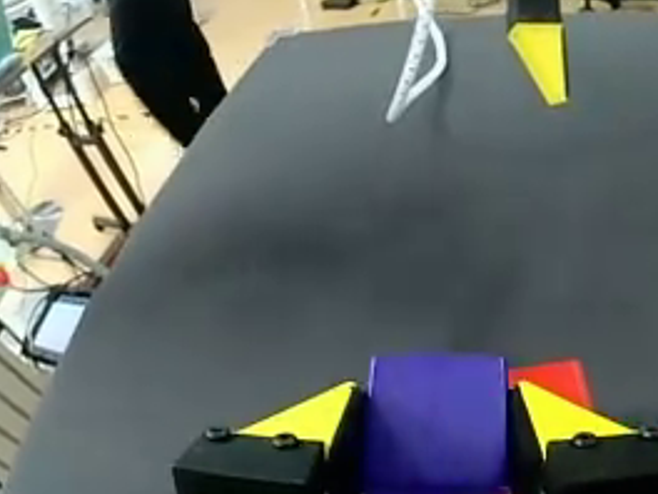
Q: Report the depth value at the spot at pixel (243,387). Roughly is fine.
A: Roughly 31 centimeters from the viewpoint.
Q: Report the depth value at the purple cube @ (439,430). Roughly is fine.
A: Roughly 10 centimeters from the viewpoint.
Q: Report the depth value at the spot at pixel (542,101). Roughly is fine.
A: Roughly 42 centimeters from the viewpoint.
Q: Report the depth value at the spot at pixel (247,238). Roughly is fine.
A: Roughly 40 centimeters from the viewpoint.
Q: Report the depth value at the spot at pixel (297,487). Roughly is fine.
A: Roughly 7 centimeters from the viewpoint.
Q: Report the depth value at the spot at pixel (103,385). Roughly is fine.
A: Roughly 35 centimeters from the viewpoint.
